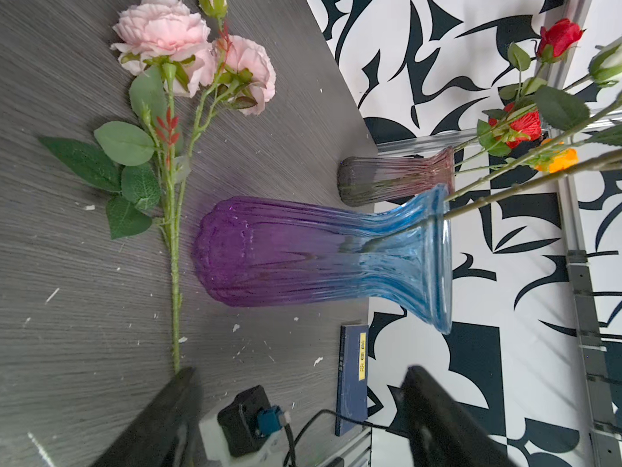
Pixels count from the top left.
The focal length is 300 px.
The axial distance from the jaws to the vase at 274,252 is 6.1 in.
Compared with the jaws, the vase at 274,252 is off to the left.
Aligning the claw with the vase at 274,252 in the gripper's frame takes 0.7 in to the left and 2.1 in down.
